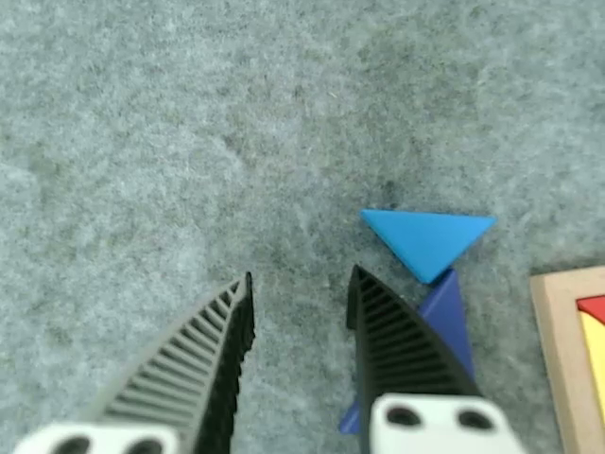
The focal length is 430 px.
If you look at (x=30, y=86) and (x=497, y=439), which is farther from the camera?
(x=30, y=86)

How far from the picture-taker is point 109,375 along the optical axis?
14.6cm

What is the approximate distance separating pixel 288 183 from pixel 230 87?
0.045 metres

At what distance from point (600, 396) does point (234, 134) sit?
15.8 cm

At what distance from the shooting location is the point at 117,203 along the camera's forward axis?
0.512 ft

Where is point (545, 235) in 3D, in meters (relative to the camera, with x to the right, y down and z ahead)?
(0.091, 0.002, 0.160)

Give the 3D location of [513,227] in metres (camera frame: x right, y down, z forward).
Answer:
(0.079, -0.001, 0.160)

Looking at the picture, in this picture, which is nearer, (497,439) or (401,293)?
(497,439)

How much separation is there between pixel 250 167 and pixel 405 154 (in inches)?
2.31

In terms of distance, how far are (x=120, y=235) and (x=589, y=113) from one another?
0.185 meters

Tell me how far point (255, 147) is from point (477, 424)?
0.119m

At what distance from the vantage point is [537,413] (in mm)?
149

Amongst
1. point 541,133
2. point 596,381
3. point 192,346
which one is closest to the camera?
point 192,346

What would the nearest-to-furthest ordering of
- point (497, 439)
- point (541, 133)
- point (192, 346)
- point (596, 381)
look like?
1. point (497, 439)
2. point (192, 346)
3. point (596, 381)
4. point (541, 133)

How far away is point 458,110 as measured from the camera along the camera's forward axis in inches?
6.55

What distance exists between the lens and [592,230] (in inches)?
6.33

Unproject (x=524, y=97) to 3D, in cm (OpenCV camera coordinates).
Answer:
(8.7, -5.1, 16.8)

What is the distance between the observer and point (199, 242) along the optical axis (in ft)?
0.506

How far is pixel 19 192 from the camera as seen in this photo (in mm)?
156

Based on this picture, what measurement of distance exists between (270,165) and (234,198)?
0.72 inches

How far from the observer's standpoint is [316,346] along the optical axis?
0.150m

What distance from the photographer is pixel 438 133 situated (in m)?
0.165
